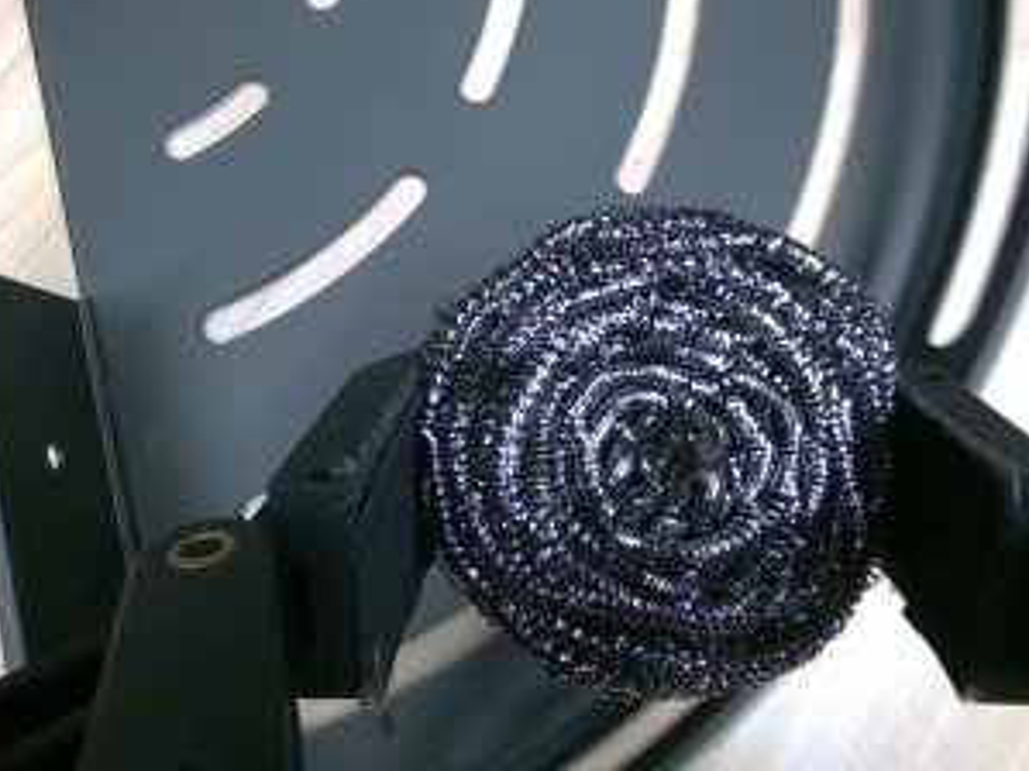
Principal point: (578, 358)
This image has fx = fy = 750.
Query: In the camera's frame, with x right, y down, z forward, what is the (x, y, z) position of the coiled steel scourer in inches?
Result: [0.4, 0.0, 3.3]
